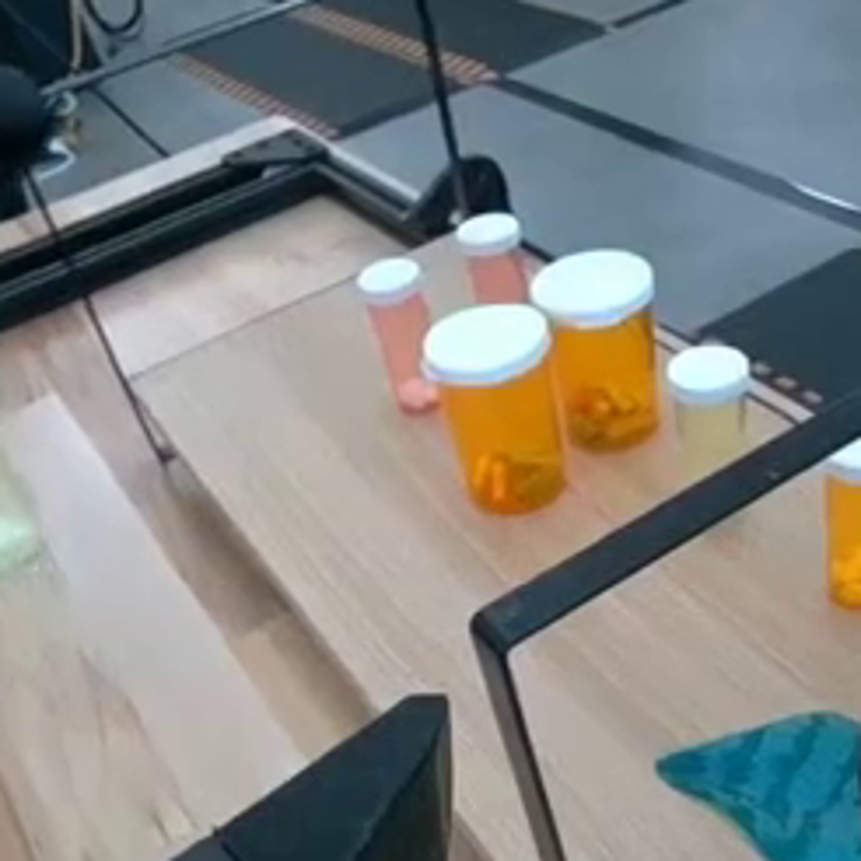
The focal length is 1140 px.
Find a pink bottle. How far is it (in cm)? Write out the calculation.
Position in the image: (390, 281)
Endpoints: (385, 260), (416, 411)
Span in the image = √((416 - 385)² + (411 - 260)²) = 154 px
True span ≈ 6.6 cm
Depth = focal length × true span / span in the image = 1140 × 6.6 / 154 = 48.9 cm
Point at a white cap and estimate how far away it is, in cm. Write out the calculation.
Position in the image: (491, 337)
Endpoints: (425, 346), (547, 346)
Span in the image = 547 - 425 = 122 px
True span ≈ 4.4 cm
Depth = focal length × true span / span in the image = 1140 × 4.4 / 122 = 41.1 cm
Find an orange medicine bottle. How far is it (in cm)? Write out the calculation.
Position in the image: (593, 285)
Endpoints: (583, 253), (635, 442)
Span in the image = √((635 - 583)² + (442 - 253)²) = 196 px
True span ≈ 7.5 cm
Depth = focal length × true span / span in the image = 1140 × 7.5 / 196 = 43.6 cm
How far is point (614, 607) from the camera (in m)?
0.39
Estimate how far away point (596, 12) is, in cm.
374.5
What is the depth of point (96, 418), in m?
0.62
